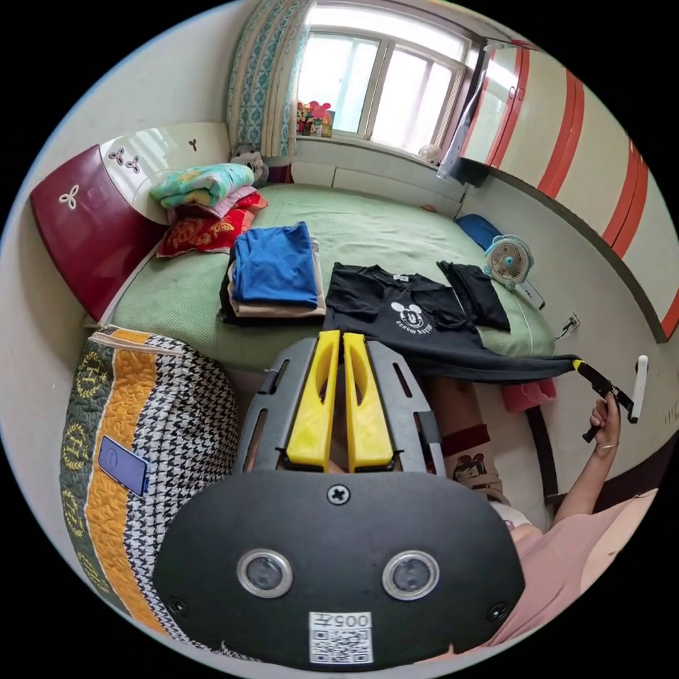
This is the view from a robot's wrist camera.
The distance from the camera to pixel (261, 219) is 92.0 cm.
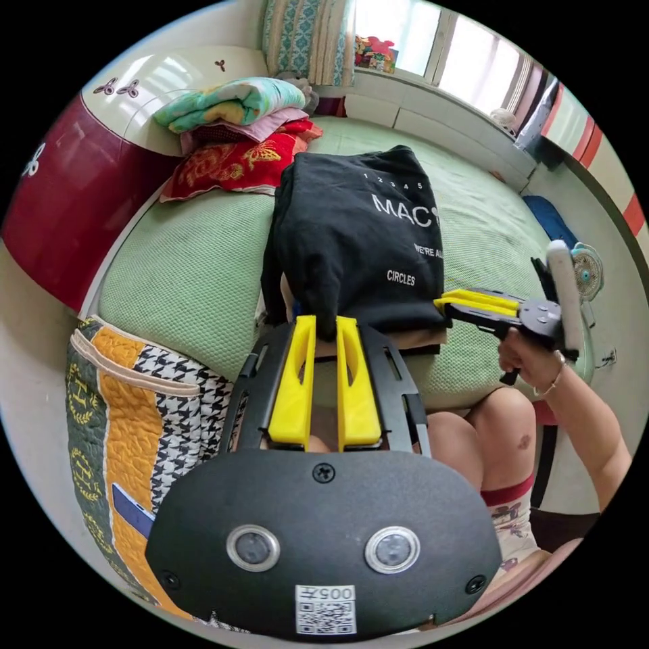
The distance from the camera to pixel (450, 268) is 38.9 cm.
